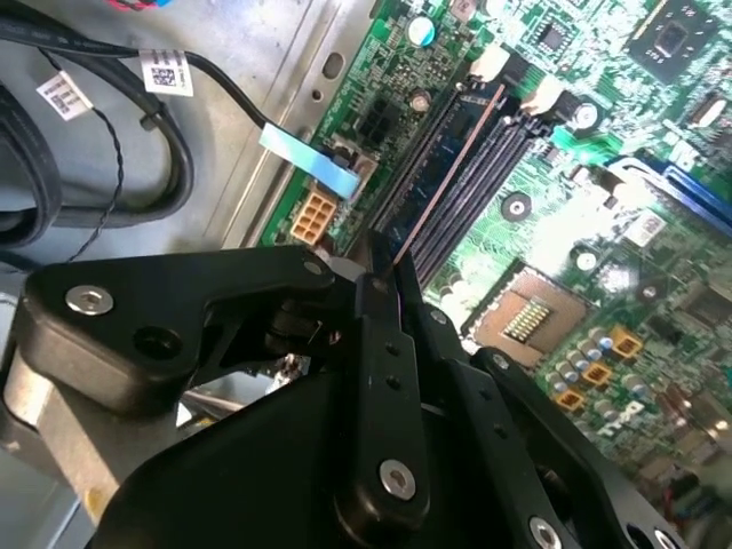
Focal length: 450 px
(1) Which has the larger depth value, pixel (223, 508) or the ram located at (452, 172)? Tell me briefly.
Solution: The ram located at (452, 172), I'd say.
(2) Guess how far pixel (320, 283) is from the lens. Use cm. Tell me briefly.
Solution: Its depth is about 10.8 cm.
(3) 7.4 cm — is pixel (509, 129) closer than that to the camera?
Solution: No
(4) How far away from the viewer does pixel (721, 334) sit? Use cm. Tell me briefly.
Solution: Depth: 20.6 cm.
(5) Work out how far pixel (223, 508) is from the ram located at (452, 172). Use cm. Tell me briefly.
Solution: The distance is about 13.3 cm.
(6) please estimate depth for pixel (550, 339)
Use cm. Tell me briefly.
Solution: Around 20.2 cm.
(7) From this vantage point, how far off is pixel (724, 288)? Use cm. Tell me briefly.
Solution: About 19.4 cm.
